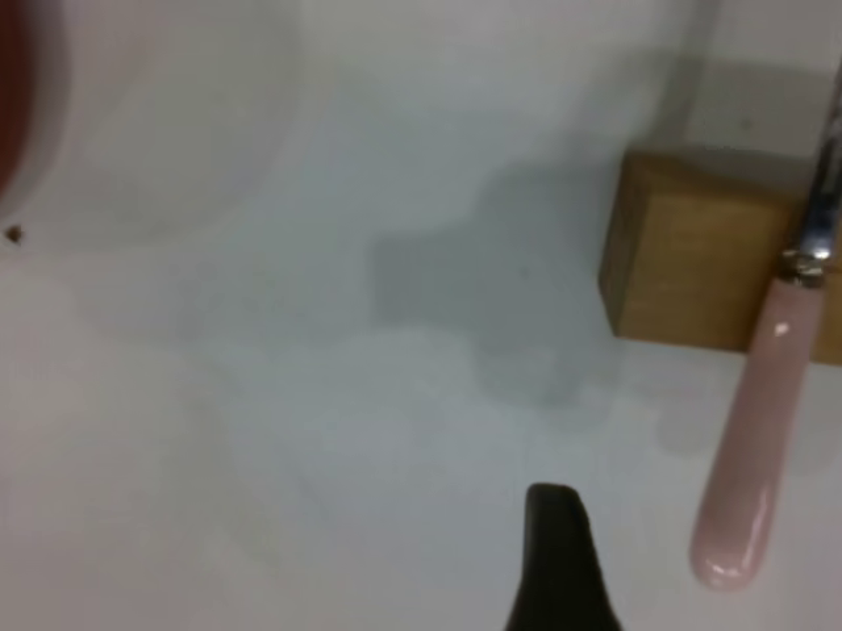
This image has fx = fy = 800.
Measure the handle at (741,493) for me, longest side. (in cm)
Roughly 5.5 centimeters.
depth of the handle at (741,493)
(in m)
The handle at (741,493) sits about 0.139 meters away.
